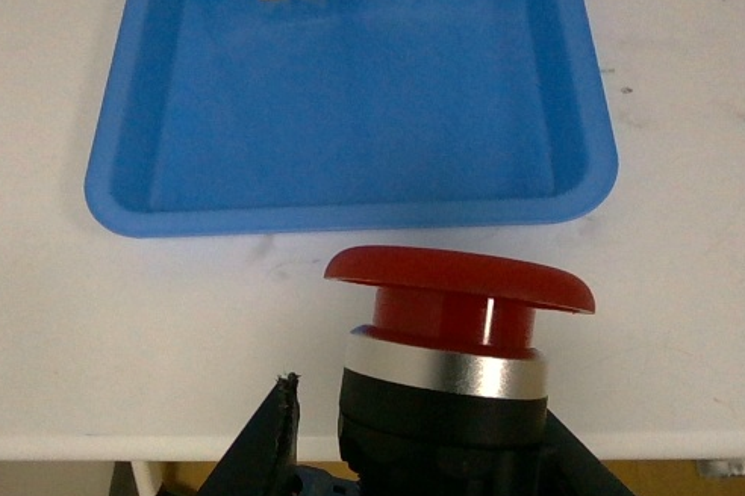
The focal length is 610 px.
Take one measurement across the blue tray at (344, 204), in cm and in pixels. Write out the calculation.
Physical size ≈ 26.5 cm
Opposite edges: (112, 62), (597, 62)
Size in pixels = 597 − 112 = 485 px
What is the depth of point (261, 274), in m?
0.312
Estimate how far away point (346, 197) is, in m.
0.325
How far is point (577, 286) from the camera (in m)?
0.080
